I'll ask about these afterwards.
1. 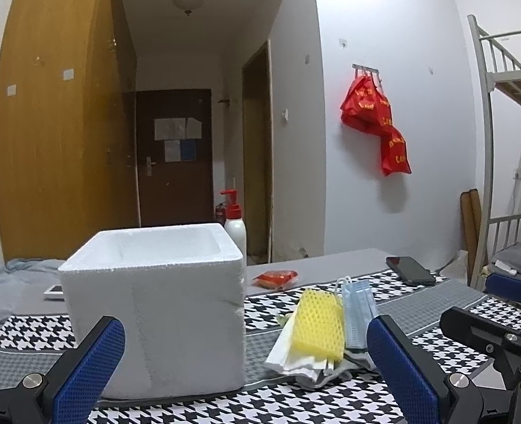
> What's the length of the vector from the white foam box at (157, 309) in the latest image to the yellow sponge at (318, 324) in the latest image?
7.7 in
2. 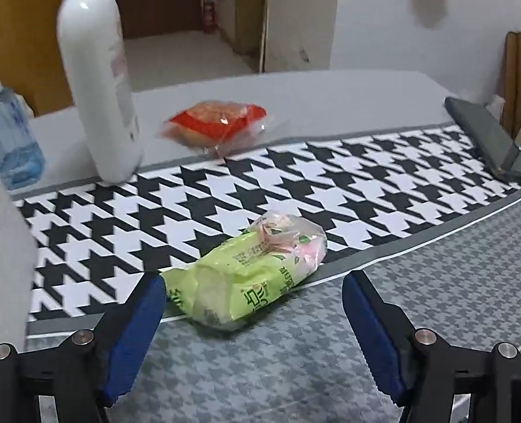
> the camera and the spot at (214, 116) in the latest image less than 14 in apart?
yep
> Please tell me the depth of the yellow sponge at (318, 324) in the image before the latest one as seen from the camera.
13.2 in
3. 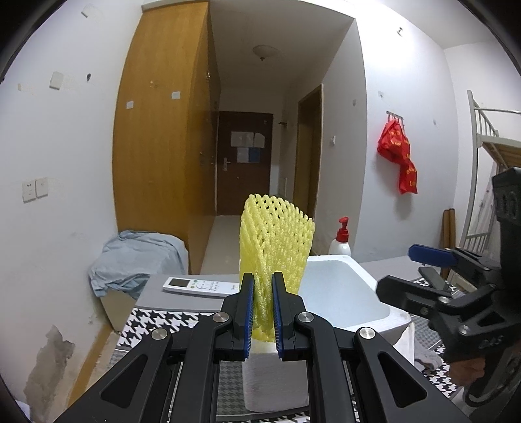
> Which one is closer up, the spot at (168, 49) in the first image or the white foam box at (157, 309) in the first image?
the white foam box at (157, 309) in the first image
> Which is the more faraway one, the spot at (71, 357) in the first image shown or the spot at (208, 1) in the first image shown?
the spot at (208, 1) in the first image shown
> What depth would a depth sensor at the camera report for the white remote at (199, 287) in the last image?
17.8 in
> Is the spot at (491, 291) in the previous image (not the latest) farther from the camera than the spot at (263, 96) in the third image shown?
nope
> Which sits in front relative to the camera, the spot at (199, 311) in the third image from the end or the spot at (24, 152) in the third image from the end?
the spot at (199, 311) in the third image from the end
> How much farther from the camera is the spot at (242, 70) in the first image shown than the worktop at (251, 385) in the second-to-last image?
109.3 in
